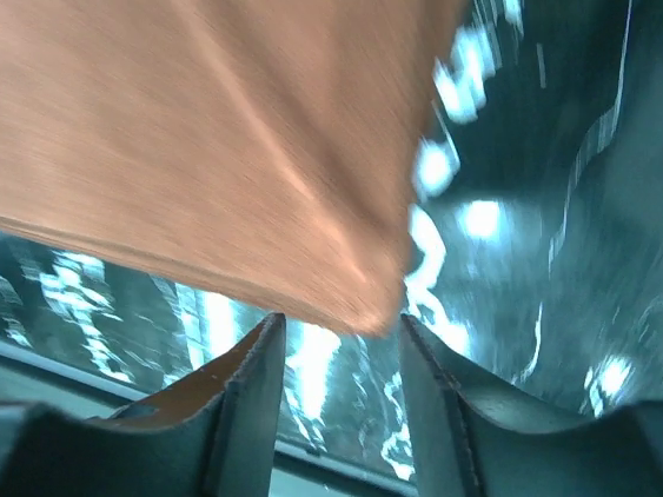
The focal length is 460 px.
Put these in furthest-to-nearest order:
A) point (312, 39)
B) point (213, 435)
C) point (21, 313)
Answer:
point (21, 313) → point (312, 39) → point (213, 435)

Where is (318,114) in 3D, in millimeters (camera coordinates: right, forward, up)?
(-5, 177, 51)

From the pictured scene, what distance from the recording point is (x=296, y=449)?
30.4cm

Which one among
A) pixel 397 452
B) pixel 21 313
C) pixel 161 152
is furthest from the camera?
pixel 21 313

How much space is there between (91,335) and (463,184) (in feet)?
0.894

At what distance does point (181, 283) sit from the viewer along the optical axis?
0.841ft

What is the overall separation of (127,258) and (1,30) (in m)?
0.119

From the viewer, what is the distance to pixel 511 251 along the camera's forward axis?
0.178 m

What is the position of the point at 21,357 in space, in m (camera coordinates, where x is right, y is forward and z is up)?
(-0.250, 0.373, -0.088)

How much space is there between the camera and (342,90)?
0.555ft

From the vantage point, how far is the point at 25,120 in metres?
0.234

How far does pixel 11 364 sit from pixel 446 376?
1.374 ft

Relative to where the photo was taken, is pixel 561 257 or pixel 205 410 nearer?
pixel 205 410

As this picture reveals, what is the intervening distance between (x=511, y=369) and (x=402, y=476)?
0.388ft

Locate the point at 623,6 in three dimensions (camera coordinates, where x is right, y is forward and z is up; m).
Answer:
(0.083, 0.129, 0.069)

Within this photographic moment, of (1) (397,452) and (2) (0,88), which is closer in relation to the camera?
(2) (0,88)

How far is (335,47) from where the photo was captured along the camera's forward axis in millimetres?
163

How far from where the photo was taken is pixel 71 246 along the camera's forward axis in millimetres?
275

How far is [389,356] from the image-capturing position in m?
0.230

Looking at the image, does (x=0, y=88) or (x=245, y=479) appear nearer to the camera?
(x=245, y=479)

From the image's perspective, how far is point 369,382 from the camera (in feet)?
0.804

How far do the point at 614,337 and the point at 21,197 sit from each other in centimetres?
31.0

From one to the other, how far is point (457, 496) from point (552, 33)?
0.133 metres
